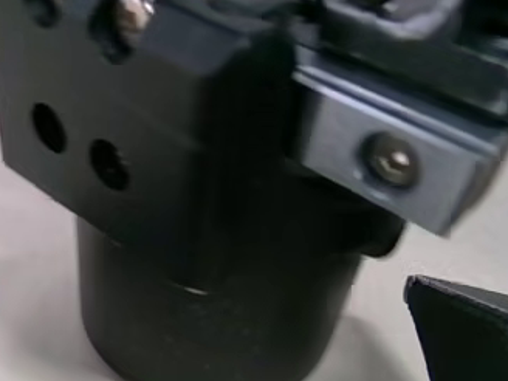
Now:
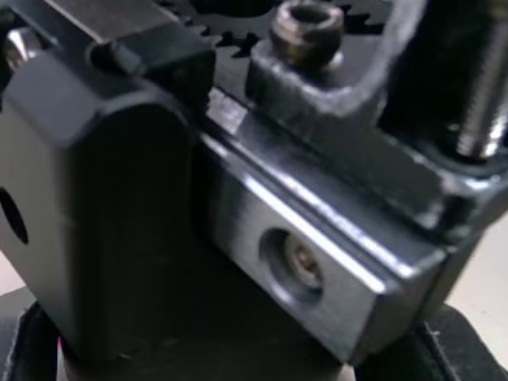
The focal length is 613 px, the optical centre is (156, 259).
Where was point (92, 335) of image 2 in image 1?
moved
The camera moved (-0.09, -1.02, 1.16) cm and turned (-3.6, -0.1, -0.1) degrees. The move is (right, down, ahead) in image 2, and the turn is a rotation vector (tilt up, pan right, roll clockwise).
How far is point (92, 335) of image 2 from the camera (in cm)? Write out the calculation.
Match in image 1: it moved, so can't triangulate
Estimated depth ≈ 6.7 cm
